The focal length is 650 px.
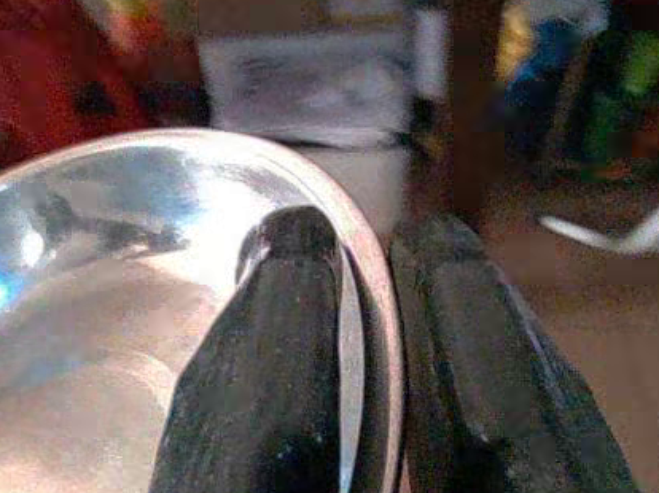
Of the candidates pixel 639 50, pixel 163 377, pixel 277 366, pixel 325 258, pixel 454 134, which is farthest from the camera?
pixel 639 50

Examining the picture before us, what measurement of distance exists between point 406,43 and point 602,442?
1126 millimetres

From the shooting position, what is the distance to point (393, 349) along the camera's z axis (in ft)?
0.28

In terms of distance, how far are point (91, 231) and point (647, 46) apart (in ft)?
3.35

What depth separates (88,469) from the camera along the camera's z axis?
136 mm

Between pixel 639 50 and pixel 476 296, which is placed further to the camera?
pixel 639 50

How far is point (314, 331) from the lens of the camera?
71 millimetres

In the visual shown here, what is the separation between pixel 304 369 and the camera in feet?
0.22

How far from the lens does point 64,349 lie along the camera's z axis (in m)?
0.17

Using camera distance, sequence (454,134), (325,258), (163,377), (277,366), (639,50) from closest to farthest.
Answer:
(277,366) < (325,258) < (163,377) < (454,134) < (639,50)

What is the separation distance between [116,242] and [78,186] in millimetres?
18

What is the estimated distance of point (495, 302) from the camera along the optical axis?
7.4cm

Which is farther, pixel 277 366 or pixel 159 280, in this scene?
pixel 159 280

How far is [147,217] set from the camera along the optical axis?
17.1 cm

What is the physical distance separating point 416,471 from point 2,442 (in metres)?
0.12

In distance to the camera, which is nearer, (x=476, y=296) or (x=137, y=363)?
(x=476, y=296)

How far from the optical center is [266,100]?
105.4 centimetres

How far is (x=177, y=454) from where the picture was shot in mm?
62

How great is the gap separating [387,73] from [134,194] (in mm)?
940

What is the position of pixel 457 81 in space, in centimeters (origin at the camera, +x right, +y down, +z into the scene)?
(14.0, -18.1, 70.7)

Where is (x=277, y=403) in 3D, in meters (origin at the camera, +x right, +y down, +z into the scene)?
(-0.005, 0.015, 0.062)

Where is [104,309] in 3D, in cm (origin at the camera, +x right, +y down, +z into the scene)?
(-5.9, 1.6, 16.9)

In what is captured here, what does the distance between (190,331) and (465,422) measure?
102 mm
